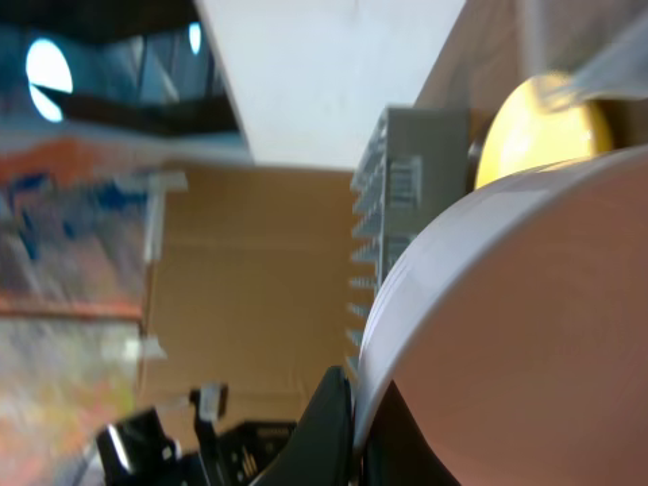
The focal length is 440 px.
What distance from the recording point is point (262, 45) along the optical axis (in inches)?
27.26

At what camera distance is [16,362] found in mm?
1123

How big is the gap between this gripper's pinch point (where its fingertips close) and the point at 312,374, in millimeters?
1063

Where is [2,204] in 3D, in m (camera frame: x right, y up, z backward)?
(-0.834, 0.100, -1.176)

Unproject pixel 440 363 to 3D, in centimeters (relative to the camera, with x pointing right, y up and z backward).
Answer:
(3.3, -3.4, -12.3)

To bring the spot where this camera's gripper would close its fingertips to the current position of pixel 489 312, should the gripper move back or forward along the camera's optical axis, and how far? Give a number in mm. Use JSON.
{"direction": "forward", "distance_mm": 25}

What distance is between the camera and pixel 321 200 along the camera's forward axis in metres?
1.16

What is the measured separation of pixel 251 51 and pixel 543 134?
53.5 cm

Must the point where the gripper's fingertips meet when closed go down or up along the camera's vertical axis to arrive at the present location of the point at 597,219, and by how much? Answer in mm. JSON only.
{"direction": "up", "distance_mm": 40}

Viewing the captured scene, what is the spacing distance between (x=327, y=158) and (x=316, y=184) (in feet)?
0.25

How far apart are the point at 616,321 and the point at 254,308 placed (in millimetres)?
1050

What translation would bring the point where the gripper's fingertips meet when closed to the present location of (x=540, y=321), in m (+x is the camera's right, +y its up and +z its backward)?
(0.058, 0.011, -0.029)

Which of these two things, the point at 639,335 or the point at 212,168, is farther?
the point at 212,168

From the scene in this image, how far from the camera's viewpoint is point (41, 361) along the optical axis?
3.689ft

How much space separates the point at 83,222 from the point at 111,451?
2.619 feet

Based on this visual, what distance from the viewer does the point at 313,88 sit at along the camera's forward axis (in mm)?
805

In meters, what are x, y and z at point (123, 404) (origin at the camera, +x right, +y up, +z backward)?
(-0.496, -0.400, -1.112)

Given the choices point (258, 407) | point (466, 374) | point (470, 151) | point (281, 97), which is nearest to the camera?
point (466, 374)

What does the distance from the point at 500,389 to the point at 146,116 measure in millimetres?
1252

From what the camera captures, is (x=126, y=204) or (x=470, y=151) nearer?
(x=470, y=151)

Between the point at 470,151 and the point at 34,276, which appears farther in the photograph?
the point at 34,276

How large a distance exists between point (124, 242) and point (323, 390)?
1.19 meters

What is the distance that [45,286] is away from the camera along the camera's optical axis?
114.8 centimetres

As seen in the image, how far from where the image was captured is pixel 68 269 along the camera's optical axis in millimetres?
1153

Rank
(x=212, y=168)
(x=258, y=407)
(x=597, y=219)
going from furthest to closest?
(x=212, y=168) → (x=258, y=407) → (x=597, y=219)

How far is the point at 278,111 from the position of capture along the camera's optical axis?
0.91 metres

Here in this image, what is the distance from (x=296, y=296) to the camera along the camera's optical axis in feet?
3.71
